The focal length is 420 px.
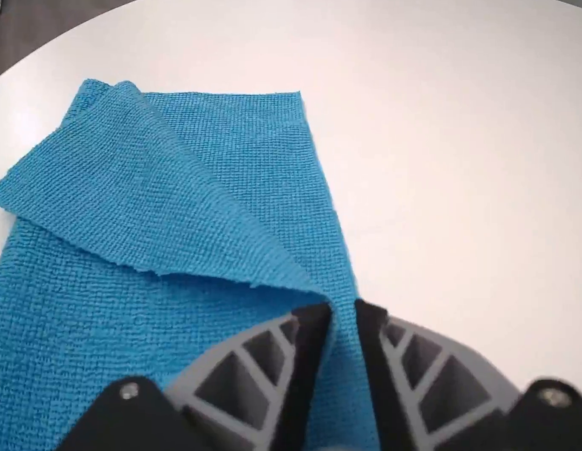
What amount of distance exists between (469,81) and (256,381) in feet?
0.975

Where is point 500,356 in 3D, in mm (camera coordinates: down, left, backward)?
(51, -79, -149)

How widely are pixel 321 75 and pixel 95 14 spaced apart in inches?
93.77

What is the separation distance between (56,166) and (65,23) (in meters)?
2.375

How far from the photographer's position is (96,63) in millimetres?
273

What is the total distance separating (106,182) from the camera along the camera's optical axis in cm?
18.5

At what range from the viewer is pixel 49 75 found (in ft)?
0.854

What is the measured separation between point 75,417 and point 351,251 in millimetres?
117

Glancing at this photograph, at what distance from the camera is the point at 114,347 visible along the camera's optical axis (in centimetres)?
14.0

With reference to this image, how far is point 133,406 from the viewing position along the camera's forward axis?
0.073 meters

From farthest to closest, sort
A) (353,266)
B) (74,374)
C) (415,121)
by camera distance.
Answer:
(415,121), (353,266), (74,374)

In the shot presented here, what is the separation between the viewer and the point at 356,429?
12.7cm

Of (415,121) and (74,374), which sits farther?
(415,121)

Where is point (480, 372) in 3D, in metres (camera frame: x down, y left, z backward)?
(0.032, -0.039, -0.083)

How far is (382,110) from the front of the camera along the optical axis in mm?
261

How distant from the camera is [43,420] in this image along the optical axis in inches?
4.83

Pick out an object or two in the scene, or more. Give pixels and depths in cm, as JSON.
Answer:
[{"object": "napkin", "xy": [133, 258], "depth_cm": 15.9}]
